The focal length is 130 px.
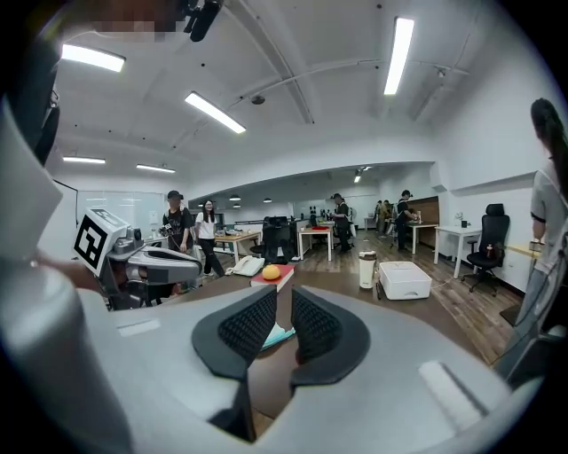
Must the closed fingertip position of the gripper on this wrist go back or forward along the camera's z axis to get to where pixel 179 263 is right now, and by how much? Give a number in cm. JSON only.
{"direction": "forward", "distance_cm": 5.1}

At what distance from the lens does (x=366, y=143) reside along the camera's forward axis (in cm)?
238.2

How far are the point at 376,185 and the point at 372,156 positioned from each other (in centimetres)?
333.9

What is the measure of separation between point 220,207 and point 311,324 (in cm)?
648.5

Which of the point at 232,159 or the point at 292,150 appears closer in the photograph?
the point at 292,150

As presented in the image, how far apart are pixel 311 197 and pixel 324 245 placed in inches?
90.49

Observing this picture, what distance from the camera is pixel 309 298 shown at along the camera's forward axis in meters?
0.085

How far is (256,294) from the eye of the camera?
0.273ft

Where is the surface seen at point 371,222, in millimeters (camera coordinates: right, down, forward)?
(3779, 7, 5134)

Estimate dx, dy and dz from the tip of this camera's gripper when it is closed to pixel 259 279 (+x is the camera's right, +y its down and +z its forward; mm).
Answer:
(-128, 275, 609)

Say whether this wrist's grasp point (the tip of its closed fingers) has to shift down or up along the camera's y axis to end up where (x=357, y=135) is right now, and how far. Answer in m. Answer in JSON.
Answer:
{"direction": "up", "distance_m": 1.985}

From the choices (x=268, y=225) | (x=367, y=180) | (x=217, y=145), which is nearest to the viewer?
(x=268, y=225)

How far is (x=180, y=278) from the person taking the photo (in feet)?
0.502

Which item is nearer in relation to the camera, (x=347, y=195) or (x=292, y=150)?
(x=292, y=150)

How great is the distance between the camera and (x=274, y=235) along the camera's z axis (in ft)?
7.185

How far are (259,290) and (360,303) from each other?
7.0 cm

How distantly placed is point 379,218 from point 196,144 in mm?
6798

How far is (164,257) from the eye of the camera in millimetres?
184

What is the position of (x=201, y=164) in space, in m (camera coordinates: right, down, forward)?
(-3.075, -2.149, 4.299)

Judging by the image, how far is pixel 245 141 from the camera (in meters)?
3.440

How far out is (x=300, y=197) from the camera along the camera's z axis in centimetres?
581.5

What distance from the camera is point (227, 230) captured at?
120.82 inches

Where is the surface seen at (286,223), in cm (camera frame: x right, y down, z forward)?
(4.5, 3.1, 214.6)

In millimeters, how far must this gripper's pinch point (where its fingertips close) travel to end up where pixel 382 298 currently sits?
642

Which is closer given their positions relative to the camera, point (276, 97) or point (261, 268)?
point (261, 268)

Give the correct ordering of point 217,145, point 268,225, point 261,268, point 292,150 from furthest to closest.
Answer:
point 217,145 > point 292,150 > point 268,225 > point 261,268

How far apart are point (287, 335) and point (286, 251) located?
1.898 m
